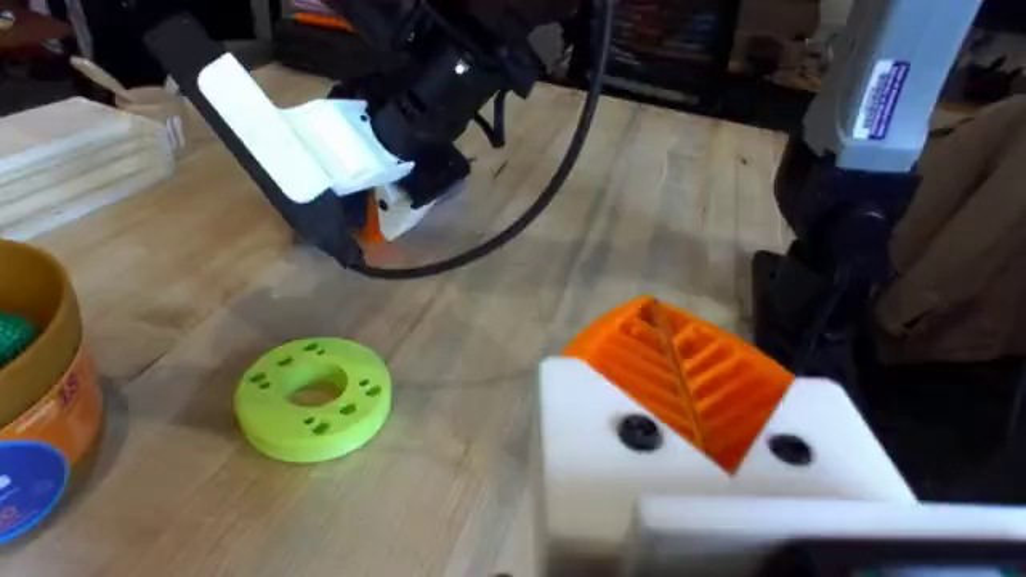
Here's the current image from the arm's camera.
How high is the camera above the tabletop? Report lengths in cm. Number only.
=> 28.3
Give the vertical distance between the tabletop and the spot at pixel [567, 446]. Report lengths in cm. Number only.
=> 21.2
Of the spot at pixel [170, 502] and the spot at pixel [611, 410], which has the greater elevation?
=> spot at pixel [611, 410]
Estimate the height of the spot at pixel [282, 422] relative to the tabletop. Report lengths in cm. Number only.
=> 2.0
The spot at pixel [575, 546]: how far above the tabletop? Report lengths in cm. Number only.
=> 21.3
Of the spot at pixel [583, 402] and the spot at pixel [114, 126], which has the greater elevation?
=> spot at pixel [583, 402]
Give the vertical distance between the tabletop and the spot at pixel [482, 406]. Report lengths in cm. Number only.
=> 0.0
